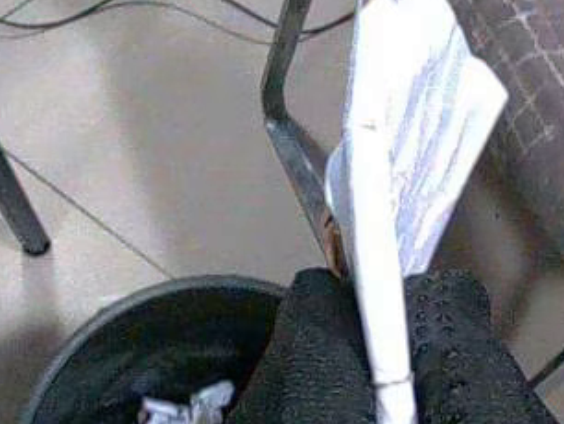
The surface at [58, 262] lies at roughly 78.5 centimetres from the camera.
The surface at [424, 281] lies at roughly 8.7 centimetres from the camera.
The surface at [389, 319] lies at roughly 7.3 centimetres from the camera.
